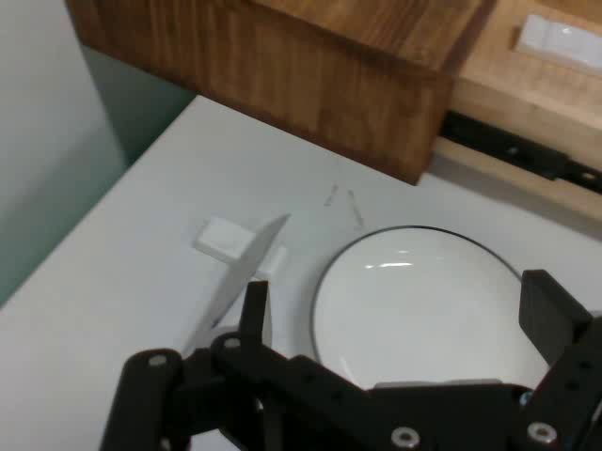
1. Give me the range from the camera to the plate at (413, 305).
47cm.
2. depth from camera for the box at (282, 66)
50cm.
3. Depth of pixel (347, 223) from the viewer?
52cm.
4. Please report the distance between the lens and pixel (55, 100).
61cm.
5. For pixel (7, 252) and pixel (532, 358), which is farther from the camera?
Pixel (7, 252).
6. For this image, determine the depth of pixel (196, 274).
48cm.
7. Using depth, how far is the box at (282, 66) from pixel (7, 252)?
37cm.
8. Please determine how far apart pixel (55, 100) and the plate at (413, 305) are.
43cm.
